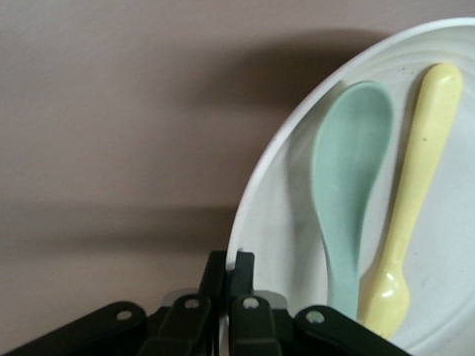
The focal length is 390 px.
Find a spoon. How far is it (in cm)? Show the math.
Location: (355, 129)
Opposite edges: (327, 268), (363, 82)
Size in pixels = √((363 - 327)² + (268 - 82)²) = 189 px
Actual size ≈ 7.8 cm
Depth = focal length × actual size / size in pixels = 390 × 7.8 / 189 = 16.1 cm
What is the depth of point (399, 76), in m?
0.162
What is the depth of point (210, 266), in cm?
14.6
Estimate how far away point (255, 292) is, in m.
0.136
